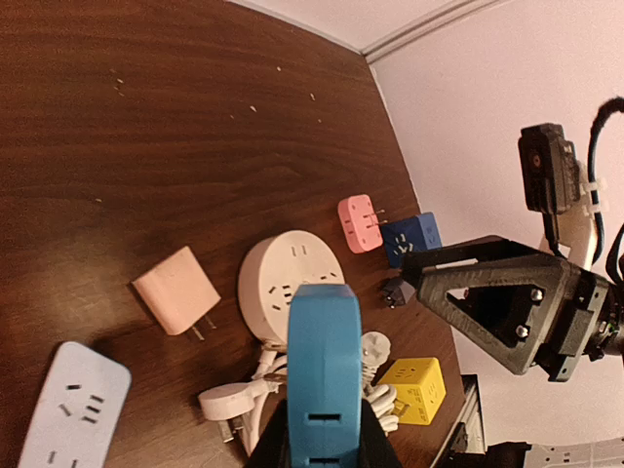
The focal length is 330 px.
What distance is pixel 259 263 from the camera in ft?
0.79

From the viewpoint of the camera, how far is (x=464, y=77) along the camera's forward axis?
1.678ft

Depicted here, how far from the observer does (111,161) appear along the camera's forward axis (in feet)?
0.63

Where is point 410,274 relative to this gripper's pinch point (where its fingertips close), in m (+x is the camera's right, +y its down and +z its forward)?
(0.056, -0.033, 0.107)

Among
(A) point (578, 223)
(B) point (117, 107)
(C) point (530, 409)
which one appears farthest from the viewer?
(C) point (530, 409)

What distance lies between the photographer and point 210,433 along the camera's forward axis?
0.660 feet

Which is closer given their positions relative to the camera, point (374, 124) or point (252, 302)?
point (252, 302)

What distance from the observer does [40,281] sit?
0.470 ft

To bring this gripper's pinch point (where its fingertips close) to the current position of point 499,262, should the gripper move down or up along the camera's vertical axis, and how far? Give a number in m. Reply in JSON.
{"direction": "up", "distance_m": 0.043}

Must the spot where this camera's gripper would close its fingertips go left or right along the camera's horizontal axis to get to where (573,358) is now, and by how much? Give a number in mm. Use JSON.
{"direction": "right", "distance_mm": 138}

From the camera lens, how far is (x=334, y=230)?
1.190 ft

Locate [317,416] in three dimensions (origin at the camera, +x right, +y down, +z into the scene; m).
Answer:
(-0.001, 0.040, 0.069)

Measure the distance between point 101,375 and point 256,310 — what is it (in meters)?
0.12

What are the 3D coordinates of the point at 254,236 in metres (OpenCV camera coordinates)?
(-0.056, -0.006, 0.277)

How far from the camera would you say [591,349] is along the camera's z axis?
16.4cm

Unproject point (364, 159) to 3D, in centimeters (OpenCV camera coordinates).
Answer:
(6.2, -11.8, 45.0)

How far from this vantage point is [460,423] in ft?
1.69

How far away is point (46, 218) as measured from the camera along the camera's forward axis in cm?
15.2

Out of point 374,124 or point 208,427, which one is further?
point 374,124

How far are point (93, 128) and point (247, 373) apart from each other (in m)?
0.22

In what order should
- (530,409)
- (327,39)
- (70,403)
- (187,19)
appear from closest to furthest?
(70,403), (187,19), (327,39), (530,409)

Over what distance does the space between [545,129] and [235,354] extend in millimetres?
261

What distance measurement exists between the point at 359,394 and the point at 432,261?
0.469ft

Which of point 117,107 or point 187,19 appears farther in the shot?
point 187,19

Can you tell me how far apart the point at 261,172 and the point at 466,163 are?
0.42 m

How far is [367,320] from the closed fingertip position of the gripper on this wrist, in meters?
0.29

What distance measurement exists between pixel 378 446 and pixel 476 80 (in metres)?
0.61
